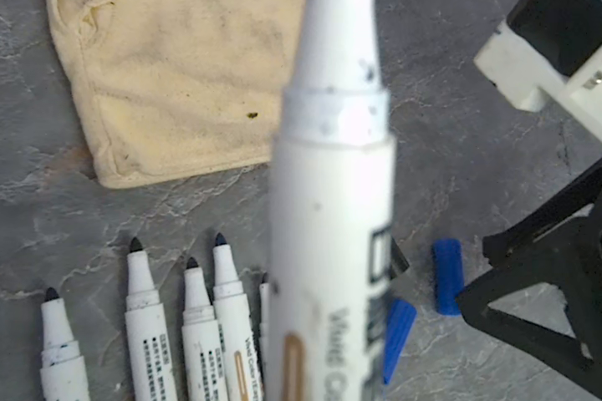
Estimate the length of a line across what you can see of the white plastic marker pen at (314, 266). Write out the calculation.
True span ≈ 1.2 cm
Edges: (270, 264), (388, 270)
Apparent span = √((388 - 270)² + (270 - 264)²) = 118 px
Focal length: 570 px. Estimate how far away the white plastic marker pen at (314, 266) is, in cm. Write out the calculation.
Depth = focal length · true span / apparent span = 570 · 1.2 / 118 = 5.8 cm
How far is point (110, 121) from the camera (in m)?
0.217
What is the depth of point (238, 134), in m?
0.245
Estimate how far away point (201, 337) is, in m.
0.207
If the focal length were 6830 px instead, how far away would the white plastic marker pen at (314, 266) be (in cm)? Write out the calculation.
Depth = focal length · true span / apparent span = 6830 · 1.2 / 118 = 69.5 cm
